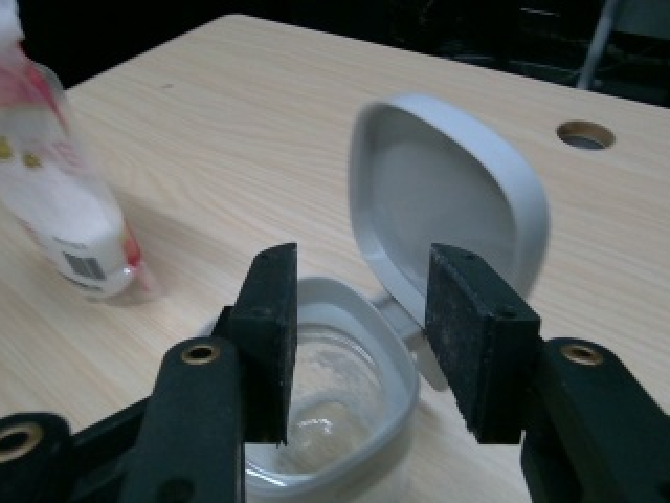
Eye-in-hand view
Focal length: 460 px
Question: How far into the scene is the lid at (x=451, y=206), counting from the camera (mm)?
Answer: 137 mm

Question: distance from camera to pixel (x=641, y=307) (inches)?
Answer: 11.5 in

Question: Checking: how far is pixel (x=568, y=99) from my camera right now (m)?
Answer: 0.466 m

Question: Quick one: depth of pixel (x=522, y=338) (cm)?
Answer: 7.2 cm

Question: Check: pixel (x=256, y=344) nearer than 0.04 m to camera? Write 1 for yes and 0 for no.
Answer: 0

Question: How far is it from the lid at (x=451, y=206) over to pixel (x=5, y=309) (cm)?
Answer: 33.0 cm

